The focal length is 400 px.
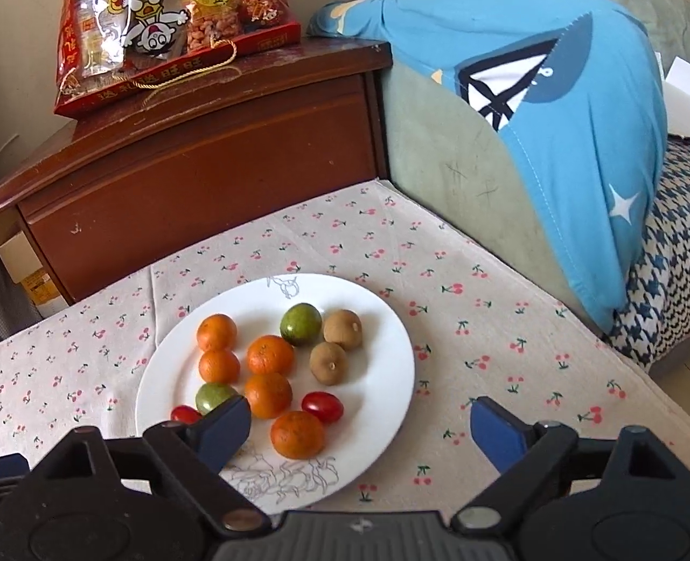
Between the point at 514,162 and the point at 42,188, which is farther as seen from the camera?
the point at 42,188

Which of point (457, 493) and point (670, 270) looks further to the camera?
point (670, 270)

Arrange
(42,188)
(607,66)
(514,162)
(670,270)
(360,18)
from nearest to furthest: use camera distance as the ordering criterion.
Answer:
(607,66), (514,162), (670,270), (42,188), (360,18)

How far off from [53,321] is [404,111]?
0.464 meters

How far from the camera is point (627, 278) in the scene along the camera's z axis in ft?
0.849

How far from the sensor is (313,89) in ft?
1.317

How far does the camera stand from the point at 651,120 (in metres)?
0.165

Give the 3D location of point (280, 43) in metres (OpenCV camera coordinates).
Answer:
(-0.098, -0.355, 0.521)

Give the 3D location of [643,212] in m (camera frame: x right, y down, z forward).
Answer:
(0.193, -0.048, 0.206)

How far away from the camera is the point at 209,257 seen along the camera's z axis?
40.9 cm

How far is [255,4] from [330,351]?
0.499m

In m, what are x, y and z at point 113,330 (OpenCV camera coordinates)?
(-0.230, 0.045, 0.350)

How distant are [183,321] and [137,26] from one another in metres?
0.441

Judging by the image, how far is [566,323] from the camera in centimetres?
25.4

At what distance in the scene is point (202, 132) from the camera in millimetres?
388

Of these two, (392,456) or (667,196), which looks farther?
(667,196)

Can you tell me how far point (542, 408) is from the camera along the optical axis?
220mm

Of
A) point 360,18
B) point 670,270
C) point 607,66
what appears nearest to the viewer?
point 607,66

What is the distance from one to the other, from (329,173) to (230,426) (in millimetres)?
394

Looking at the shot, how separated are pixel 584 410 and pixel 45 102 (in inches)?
37.82

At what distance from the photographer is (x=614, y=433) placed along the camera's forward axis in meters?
0.191

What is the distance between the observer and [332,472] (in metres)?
0.204

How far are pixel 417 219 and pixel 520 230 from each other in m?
0.134
